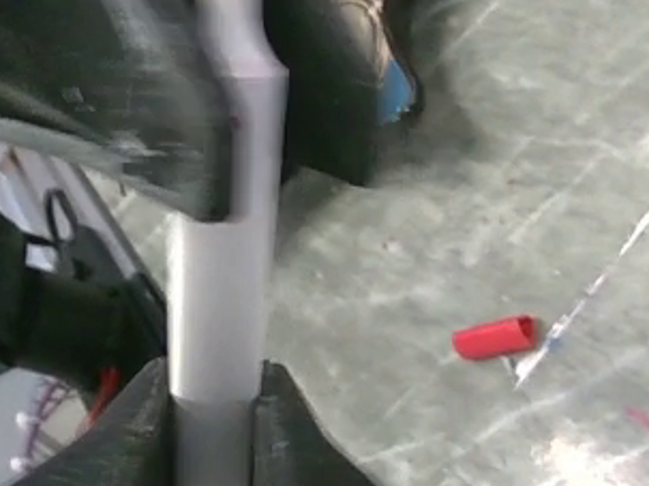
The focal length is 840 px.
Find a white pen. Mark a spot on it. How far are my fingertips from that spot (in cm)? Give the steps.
Where the fingertips would meet: at (215, 383), depth: about 14.9 cm
White pen: at (217, 260), depth: about 11.3 cm
Ahead = object depth - fingertip depth = 11.3 - 14.9 = -3.6 cm
Right of the fingertips: about 0.2 cm
Down from the fingertips: about -2.1 cm
Distance = sqrt(ahead^2 + right^2 + down^2) = sqrt((-3.6)^2 + 0.2^2 + (-2.1)^2) = 4.2 cm
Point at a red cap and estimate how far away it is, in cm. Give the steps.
Pixel: (502, 337)
Edge pixels: (453, 345), (537, 331)
Span in pixels = sqrt((537 - 453)^2 + (345 - 331)^2) = 85 px
Real span: about 3.3 cm
Depth = focal length * real span / span in pixels = 840 * 3.3 / 85 = 32.6 cm
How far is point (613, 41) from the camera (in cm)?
33.0
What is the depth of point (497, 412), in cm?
32.3
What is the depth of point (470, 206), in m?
0.361
